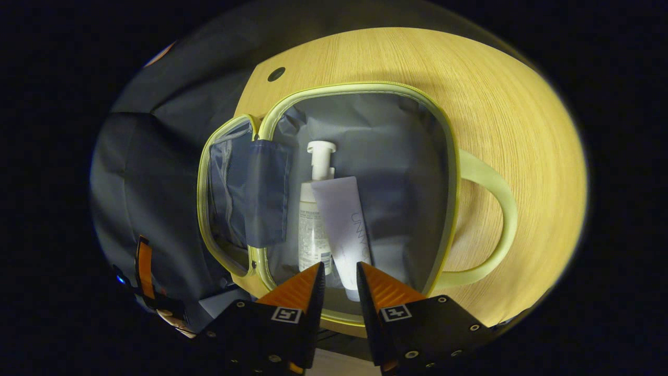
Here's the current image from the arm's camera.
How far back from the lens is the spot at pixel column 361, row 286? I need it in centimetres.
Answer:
10.2
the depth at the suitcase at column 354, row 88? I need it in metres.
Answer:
0.153
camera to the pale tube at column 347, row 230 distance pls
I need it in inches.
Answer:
6.7
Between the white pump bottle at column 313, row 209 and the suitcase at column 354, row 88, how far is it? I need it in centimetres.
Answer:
15.8
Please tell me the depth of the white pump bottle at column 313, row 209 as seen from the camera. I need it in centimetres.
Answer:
17.5
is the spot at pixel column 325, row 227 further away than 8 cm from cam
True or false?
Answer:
true
